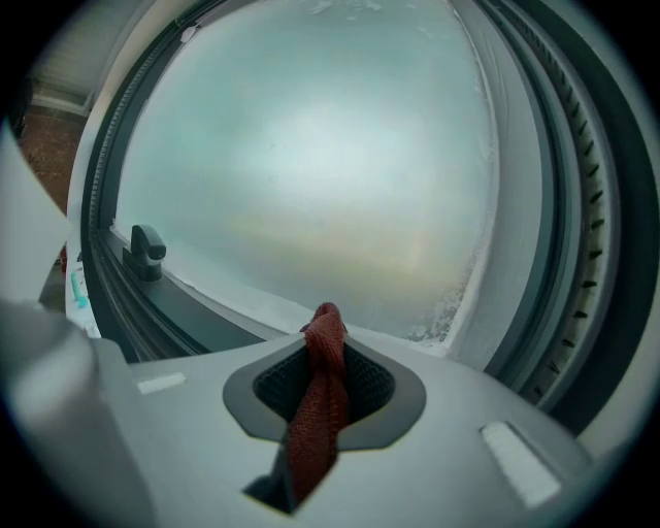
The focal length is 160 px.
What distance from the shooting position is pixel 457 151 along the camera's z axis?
0.09 metres

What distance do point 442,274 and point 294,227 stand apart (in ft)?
0.40

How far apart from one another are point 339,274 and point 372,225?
0.145ft

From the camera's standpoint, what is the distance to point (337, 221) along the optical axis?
4.44 inches

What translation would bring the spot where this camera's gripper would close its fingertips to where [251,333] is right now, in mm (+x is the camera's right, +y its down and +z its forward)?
(-60, 12, 13)

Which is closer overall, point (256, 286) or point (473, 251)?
point (473, 251)

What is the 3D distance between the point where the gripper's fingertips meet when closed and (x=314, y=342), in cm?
2.2

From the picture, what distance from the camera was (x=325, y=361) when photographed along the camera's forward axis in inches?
3.25

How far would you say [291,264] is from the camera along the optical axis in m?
0.12

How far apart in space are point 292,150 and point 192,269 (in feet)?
0.55

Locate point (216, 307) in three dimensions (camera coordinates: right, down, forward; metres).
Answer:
(-0.115, 0.050, 0.135)

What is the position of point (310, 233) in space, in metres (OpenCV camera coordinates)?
(-0.014, -0.019, 0.118)

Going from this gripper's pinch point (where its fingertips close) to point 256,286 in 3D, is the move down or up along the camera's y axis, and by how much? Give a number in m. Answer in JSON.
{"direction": "up", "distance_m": 0.029}

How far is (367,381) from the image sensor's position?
66mm

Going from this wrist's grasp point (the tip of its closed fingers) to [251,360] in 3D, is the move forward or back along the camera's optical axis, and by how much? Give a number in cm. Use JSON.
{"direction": "back", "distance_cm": 4.7}

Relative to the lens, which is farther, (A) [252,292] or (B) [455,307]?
(A) [252,292]

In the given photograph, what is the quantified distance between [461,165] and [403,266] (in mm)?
94

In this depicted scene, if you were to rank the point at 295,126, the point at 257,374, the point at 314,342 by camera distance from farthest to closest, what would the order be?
1. the point at 295,126
2. the point at 314,342
3. the point at 257,374

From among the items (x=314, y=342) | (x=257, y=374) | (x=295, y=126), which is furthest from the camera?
(x=295, y=126)

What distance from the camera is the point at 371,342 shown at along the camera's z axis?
0.274 ft

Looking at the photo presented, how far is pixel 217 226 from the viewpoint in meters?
0.13

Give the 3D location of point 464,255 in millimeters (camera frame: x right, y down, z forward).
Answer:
(104, -3, 98)

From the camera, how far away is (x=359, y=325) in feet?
0.39

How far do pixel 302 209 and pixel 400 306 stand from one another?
0.11m

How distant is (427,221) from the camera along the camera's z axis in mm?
101

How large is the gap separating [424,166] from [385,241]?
0.07 meters
